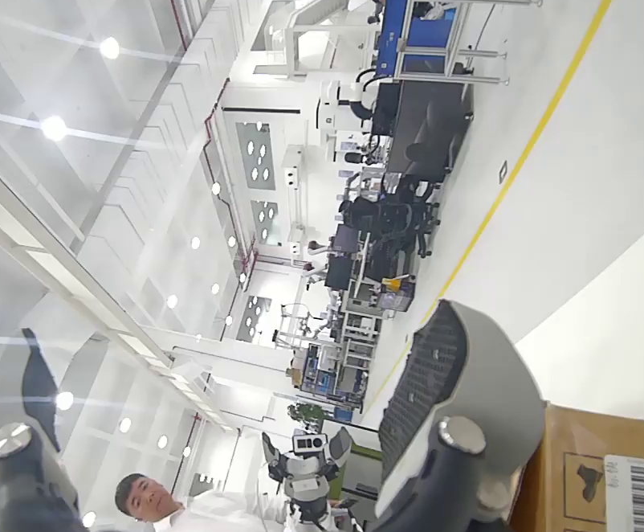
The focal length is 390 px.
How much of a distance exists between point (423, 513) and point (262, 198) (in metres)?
6.78

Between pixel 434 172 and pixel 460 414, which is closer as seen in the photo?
pixel 460 414

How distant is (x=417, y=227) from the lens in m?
4.73

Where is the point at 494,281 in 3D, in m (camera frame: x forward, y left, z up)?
(2.694, -1.070, -0.103)

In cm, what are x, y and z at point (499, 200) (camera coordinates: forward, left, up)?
(289.5, -116.1, 43.7)

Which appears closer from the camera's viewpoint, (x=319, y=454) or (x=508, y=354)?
(x=508, y=354)

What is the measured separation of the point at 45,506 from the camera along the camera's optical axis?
0.05m

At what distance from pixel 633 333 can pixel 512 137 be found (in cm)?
274.7

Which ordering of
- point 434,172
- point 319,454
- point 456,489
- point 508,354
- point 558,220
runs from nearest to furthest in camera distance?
point 456,489 → point 508,354 → point 319,454 → point 558,220 → point 434,172

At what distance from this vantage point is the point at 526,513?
21.2 cm

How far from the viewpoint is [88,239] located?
3945 mm

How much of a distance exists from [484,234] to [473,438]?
319.1 cm

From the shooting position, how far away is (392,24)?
3.24m

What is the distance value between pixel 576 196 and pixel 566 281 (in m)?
0.38

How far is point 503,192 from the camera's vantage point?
2.85 meters

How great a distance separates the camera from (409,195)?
15.223ft

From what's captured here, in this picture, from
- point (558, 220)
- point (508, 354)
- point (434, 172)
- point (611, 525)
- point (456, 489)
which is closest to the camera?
point (456, 489)

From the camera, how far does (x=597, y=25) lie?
1.97 m

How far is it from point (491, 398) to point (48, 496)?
0.09 metres

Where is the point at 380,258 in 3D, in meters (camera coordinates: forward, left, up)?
(4.904, -0.644, 0.091)

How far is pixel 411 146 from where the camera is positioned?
4.25m

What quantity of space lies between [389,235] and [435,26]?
2.03 m
